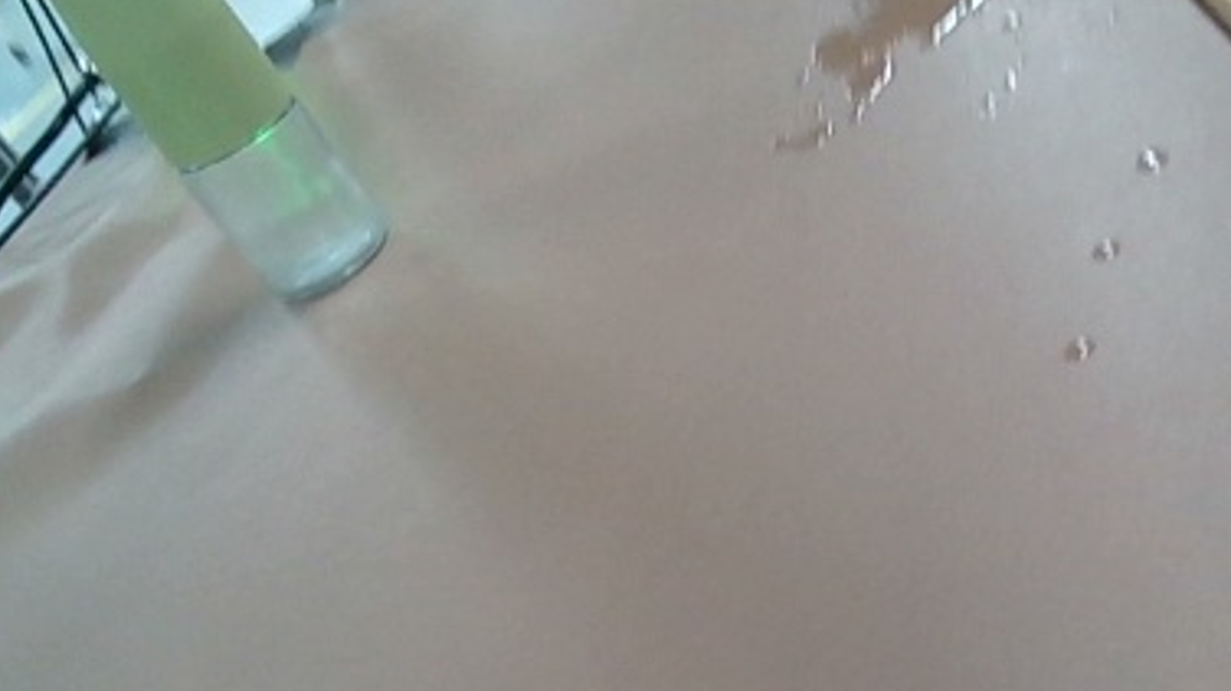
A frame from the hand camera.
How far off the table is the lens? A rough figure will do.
9 inches
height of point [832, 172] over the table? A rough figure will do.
0 inches
